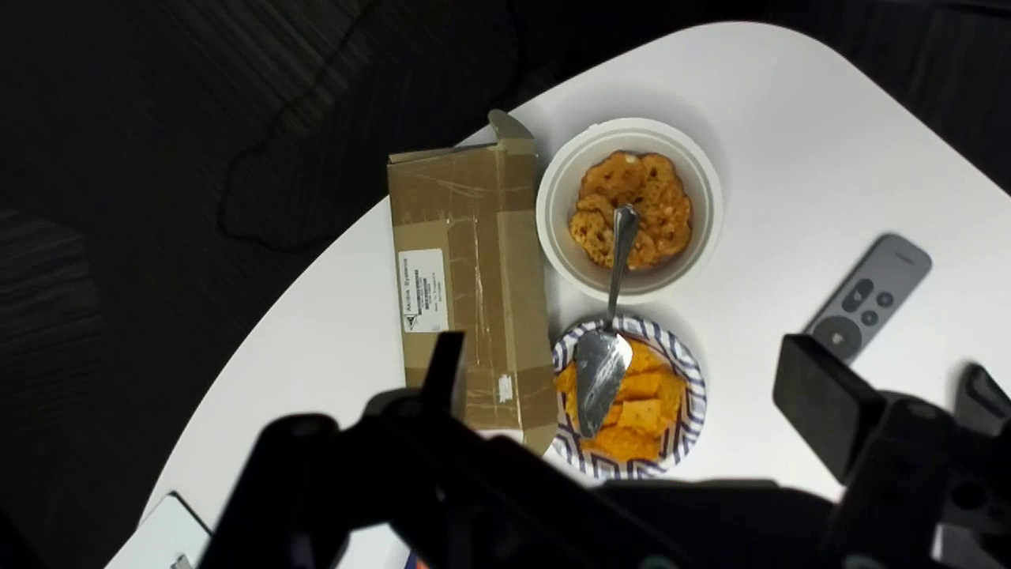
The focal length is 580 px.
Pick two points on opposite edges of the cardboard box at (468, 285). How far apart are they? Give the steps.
Real size ≈ 14.0 cm
Opposite edges: (400, 291), (542, 279)
Size in pixels = √((542 - 400)² + (291 - 279)²) = 143 px
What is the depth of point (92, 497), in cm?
181.6
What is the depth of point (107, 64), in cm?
165.9
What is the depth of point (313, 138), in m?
1.521
